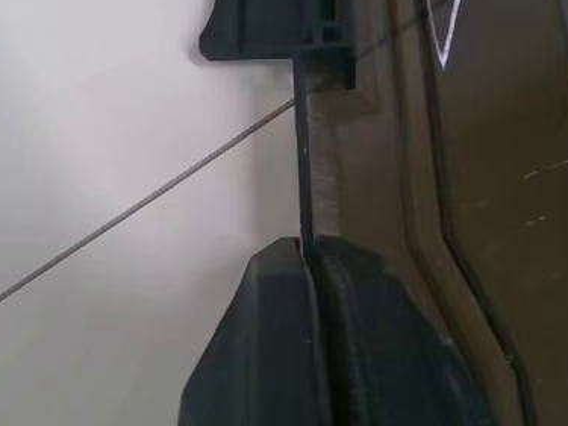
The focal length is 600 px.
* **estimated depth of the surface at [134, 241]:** 0.121 metres
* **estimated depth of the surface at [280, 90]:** 0.129 metres
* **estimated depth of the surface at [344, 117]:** 0.119 metres
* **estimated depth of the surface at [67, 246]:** 0.122 metres
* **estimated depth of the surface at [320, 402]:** 0.060 metres
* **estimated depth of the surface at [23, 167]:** 0.127 metres
